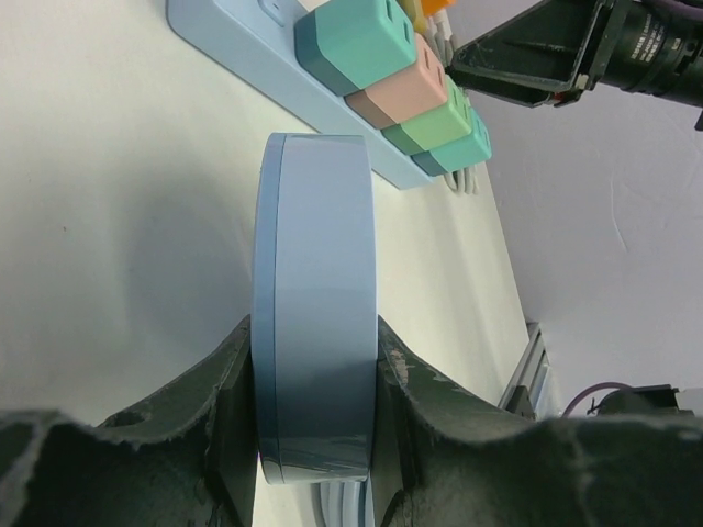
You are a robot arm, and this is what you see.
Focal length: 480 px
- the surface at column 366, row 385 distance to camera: 10.5cm
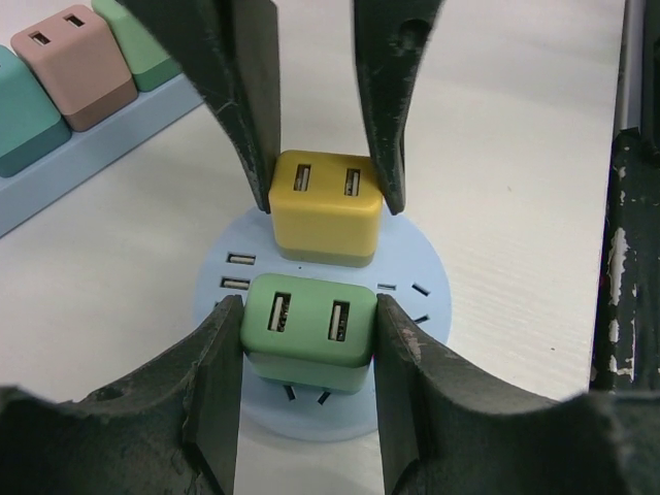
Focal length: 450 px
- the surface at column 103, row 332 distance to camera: 20.3cm
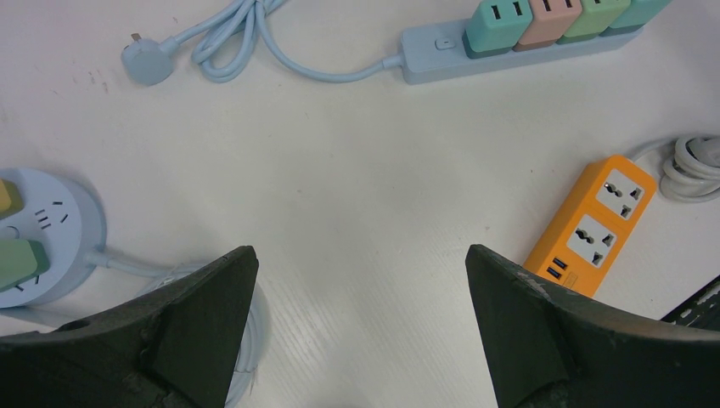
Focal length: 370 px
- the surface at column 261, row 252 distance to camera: 31.5cm
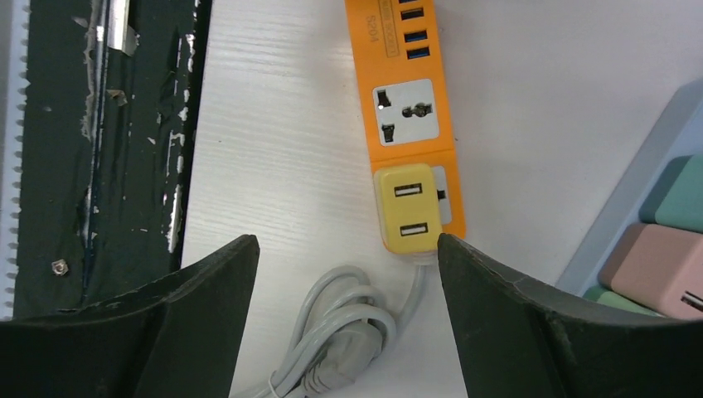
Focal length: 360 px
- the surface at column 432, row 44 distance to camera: 19.9cm
